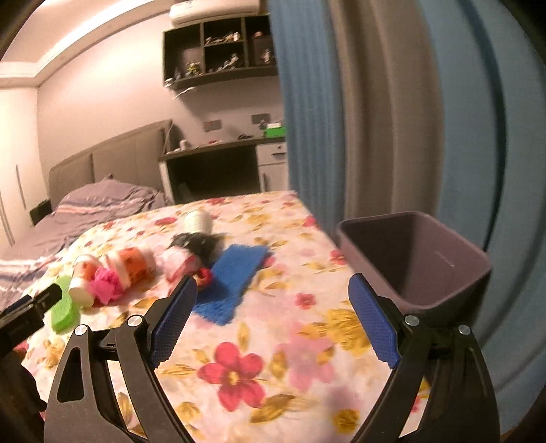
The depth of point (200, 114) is 1751mm.
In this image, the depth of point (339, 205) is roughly 673mm.
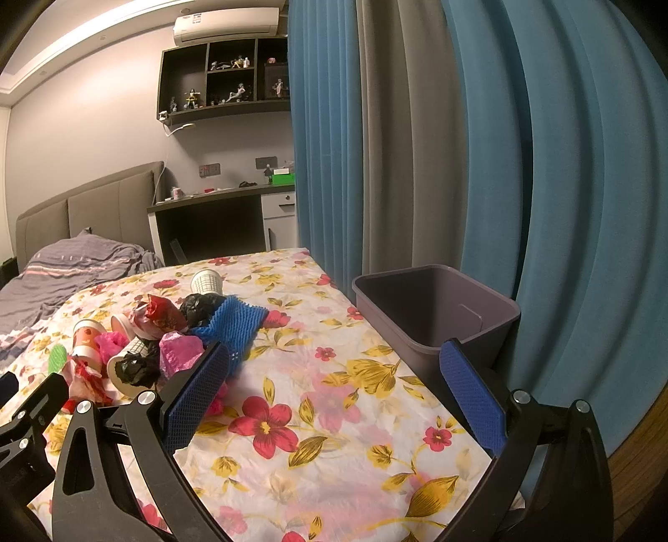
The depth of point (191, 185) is 1763mm.
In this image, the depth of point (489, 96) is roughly 301mm.
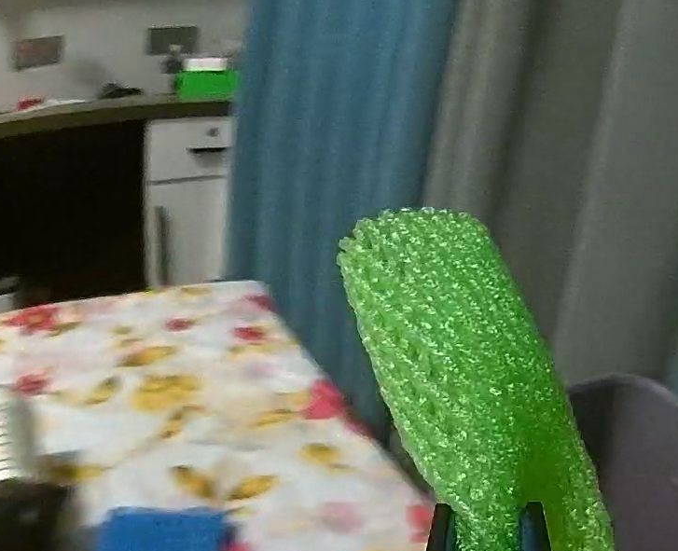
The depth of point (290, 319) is 1054mm.
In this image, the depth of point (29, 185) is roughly 1380mm.
